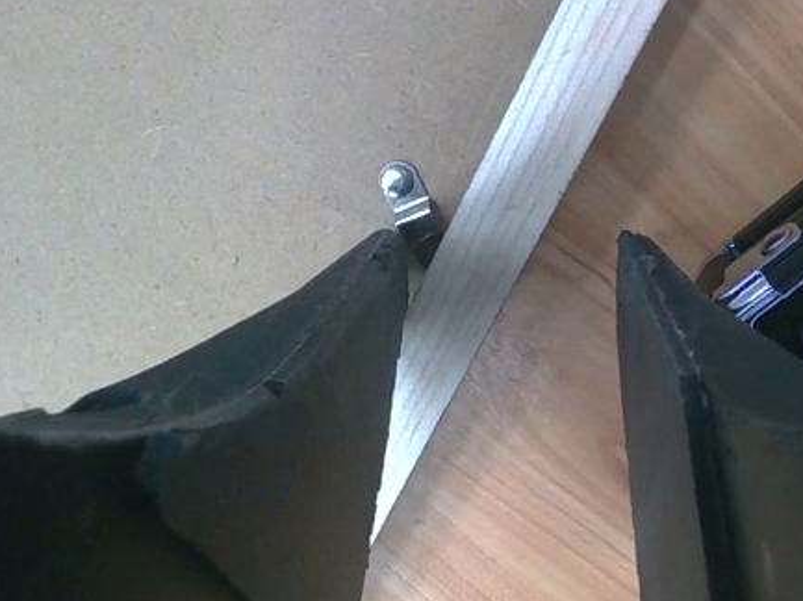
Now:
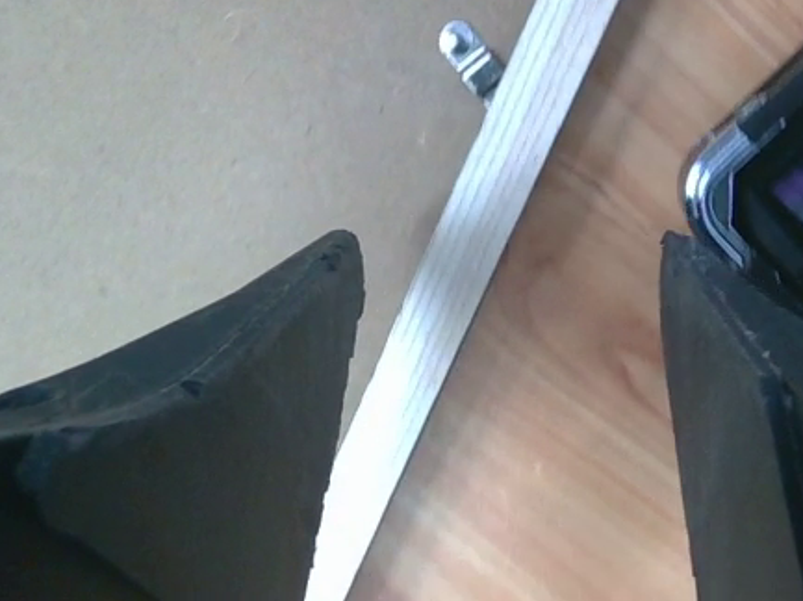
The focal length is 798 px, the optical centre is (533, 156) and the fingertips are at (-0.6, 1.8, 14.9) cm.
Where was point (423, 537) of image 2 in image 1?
out of view
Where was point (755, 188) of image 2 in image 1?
[779, 333]
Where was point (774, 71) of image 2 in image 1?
out of view
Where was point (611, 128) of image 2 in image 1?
[614, 206]
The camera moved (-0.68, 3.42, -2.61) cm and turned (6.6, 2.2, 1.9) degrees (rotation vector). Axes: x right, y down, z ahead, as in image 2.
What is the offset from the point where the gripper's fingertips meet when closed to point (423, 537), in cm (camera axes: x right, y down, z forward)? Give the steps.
Match in image 1: out of view, so can't triangulate
Estimated depth ≈ 19.5 cm
Right of the camera = (x - centre x) × depth / focal length = (423 - 533) × 19.5 / 798 = -2.7 cm
Down from the camera = (y - centre y) × depth / focal length = (537 - 156) × 19.5 / 798 = 9.3 cm
Offset = (right, down, depth) - fingertips = (-2.7, 9.3, 19.5) - (-0.6, 1.8, 14.9) = (-2.1, 7.5, 4.6) cm
Would the fingertips close on that exact spot? no
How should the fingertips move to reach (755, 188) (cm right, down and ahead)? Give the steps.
Match in image 1: (779, 333)
Lens distortion: small
Corrected for the turn = (779, 333) rotated by (-6.6, -2.2, -1.9) degrees = (761, 422)
Disparity in y = 422 - 188 = 234 px
Pixels from centre = 422 - 156 = 266 px
Depth = (focal length × move down - pixels from centre × move ahead) / disparity = (798 × 3.42 - 266 × (-2.61)) / 234 = (2729.16 - (-694.26)) / 234 = 3423.42 / 234 = 14.6 cm
Right of the camera = (x - centre x) × depth / focal length = (755 - 533) × 14.6 / 798 = 4.1 cm
Down from the camera = (y - centre y) × depth / focal length = (188 - 156) × 14.6 / 798 = 0.6 cm
Offset = (right, down, depth) - fingertips = (4.1, 0.6, 14.6) - (-0.6, 1.8, 14.9) = (4.7, -1.2, -0.3) cm
Would the fingertips close on that exact spot? maybe
